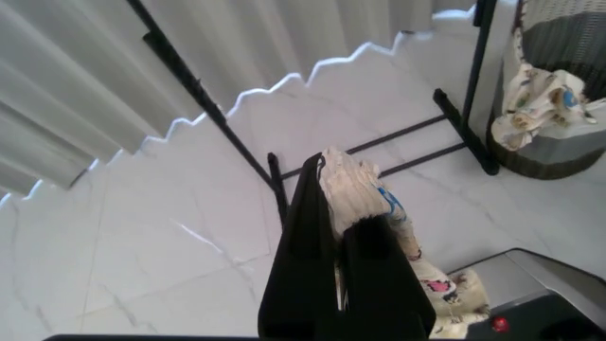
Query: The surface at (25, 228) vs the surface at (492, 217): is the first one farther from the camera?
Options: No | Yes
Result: Yes
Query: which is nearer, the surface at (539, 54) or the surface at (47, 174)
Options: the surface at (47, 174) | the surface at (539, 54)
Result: the surface at (539, 54)
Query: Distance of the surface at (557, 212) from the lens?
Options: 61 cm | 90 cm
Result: 90 cm
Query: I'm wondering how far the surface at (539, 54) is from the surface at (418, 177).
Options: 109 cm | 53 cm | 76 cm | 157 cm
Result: 53 cm
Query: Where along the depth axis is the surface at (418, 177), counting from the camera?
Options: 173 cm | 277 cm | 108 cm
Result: 108 cm
